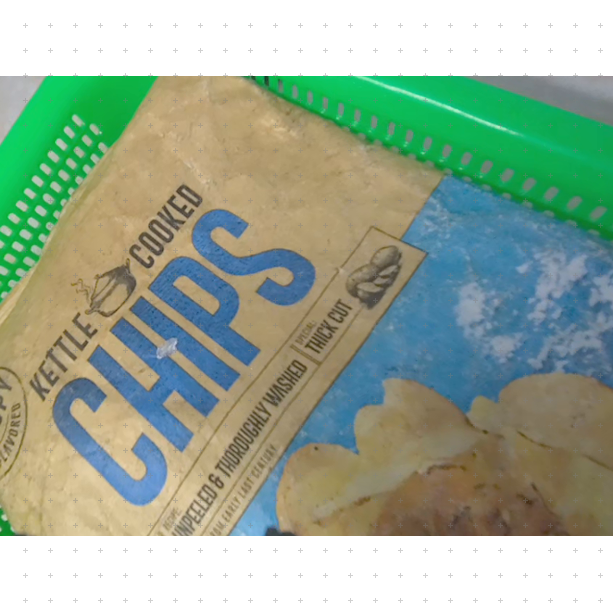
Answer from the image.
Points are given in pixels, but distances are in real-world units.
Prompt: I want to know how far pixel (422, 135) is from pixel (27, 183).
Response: about 0.176 m

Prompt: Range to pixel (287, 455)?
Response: about 0.169 m

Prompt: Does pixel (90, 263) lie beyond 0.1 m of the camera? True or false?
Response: true

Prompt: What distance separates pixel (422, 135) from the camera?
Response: about 0.204 m

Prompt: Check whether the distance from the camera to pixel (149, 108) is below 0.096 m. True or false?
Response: false

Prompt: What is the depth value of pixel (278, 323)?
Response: about 0.181 m

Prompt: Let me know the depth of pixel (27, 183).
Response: about 0.209 m

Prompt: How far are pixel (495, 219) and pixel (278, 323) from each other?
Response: about 0.080 m

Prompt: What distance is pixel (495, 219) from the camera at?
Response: about 0.193 m

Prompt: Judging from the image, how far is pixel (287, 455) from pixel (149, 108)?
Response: about 0.150 m

